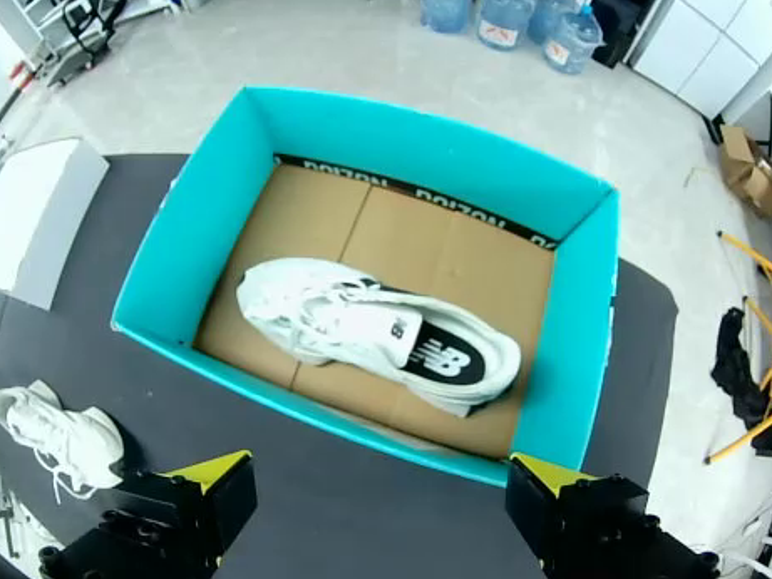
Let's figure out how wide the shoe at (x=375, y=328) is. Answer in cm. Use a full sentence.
The shoe at (x=375, y=328) is roughly 7.3cm across.

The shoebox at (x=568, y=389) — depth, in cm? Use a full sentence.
The shoebox at (x=568, y=389) has a depth from the camera of 28.2cm.

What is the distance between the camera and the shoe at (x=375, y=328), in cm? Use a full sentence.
The camera sees the shoe at (x=375, y=328) at a depth of 29.9cm.

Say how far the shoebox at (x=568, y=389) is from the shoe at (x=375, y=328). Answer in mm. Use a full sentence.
As the crow flies, the shoebox at (x=568, y=389) to the shoe at (x=375, y=328) is 179mm.

